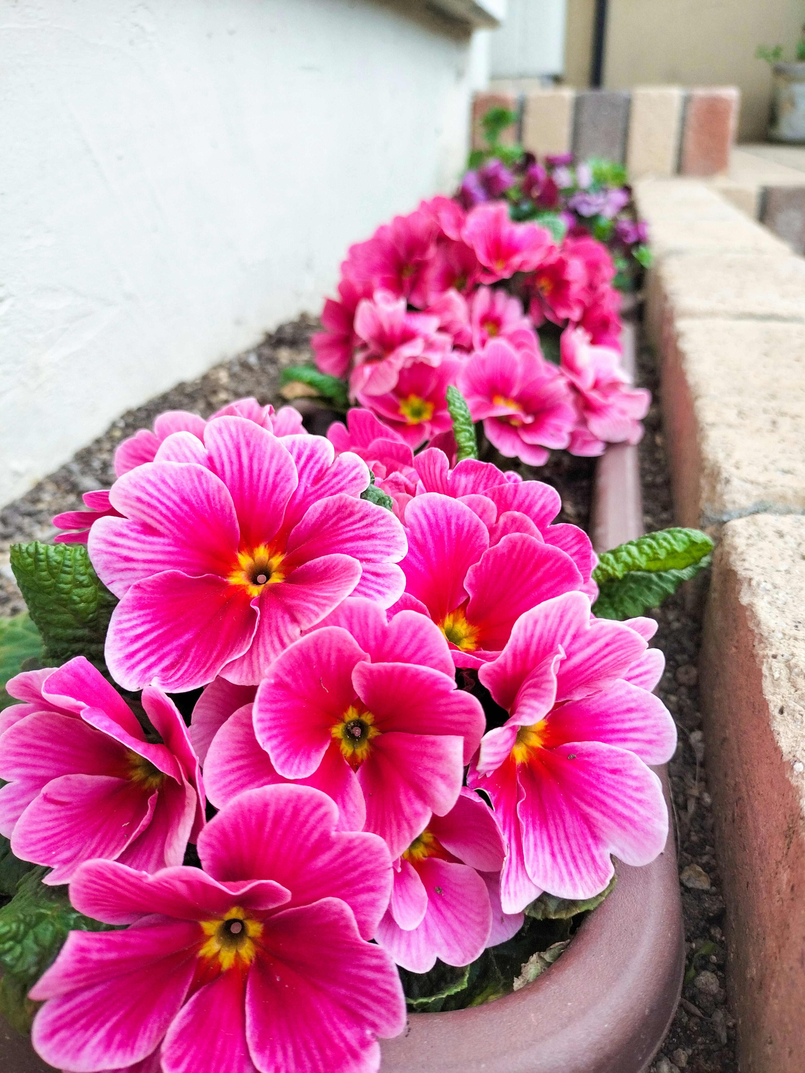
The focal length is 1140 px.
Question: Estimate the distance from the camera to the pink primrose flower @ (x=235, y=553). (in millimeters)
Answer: 232 mm

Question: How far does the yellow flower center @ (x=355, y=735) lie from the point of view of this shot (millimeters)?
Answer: 218 mm

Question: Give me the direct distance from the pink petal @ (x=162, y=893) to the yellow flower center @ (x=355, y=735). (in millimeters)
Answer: 46 mm

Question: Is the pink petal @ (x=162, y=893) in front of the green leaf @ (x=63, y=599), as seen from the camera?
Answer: yes

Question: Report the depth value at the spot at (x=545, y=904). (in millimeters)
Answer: 223 mm

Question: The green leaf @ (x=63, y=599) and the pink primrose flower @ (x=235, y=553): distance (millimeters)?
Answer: 38 mm

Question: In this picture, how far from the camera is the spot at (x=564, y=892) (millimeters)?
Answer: 218 mm

